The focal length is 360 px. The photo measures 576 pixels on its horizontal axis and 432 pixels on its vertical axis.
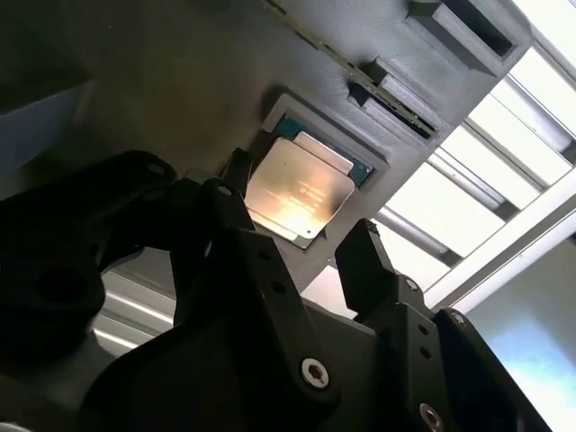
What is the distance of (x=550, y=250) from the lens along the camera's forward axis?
22.1cm

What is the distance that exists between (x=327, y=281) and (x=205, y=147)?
108 mm

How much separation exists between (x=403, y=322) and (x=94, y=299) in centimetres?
7.1

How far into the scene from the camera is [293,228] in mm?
170

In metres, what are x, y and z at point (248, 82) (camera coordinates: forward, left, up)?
(0.149, 0.016, 0.056)

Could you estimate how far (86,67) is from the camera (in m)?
0.144

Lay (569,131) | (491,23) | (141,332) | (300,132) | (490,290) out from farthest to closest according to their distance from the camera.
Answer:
(141,332) → (490,290) → (569,131) → (300,132) → (491,23)

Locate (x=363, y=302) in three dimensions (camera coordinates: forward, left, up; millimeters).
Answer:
(129, -27, -32)

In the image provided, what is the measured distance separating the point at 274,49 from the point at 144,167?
7.6 cm

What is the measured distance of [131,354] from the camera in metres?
0.062

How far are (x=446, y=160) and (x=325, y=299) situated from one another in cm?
10.8

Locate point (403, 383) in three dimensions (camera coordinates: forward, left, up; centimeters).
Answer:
(7.1, -2.3, -3.4)

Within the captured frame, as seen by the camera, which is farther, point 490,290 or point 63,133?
point 490,290

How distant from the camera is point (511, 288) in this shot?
0.232 m

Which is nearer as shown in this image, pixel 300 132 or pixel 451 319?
pixel 451 319

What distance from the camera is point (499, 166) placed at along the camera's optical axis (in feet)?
0.585

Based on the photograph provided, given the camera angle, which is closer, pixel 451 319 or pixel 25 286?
pixel 25 286

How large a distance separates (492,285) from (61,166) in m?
0.248

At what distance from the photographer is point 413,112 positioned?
13.2 cm

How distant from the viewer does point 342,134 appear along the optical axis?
0.498ft

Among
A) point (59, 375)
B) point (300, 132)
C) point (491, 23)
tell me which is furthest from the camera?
point (300, 132)

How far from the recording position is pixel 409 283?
12.2 cm

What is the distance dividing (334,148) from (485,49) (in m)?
0.065
